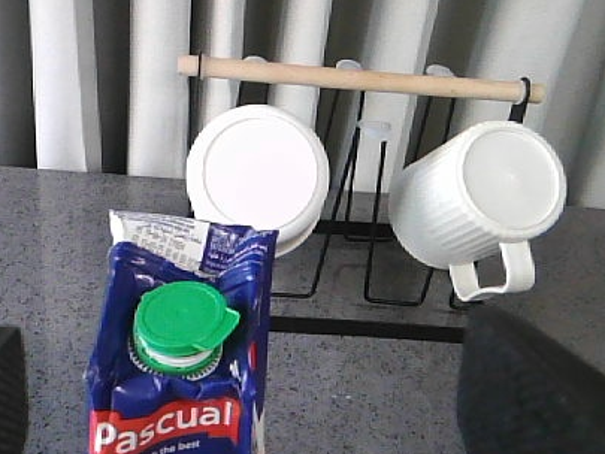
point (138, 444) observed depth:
0.236 m
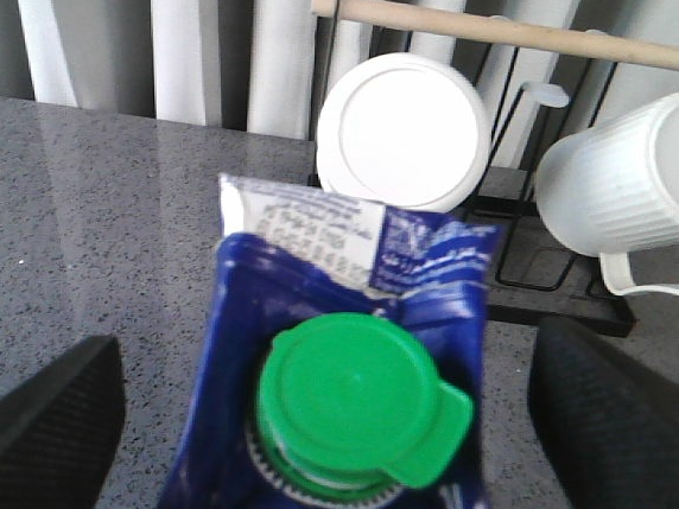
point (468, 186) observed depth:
0.284 m
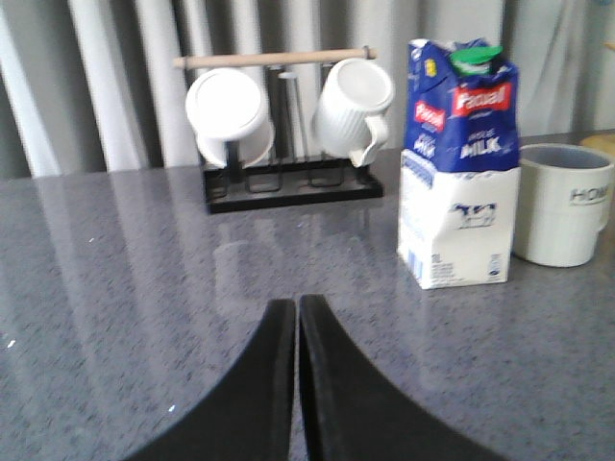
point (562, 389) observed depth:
0.299 m
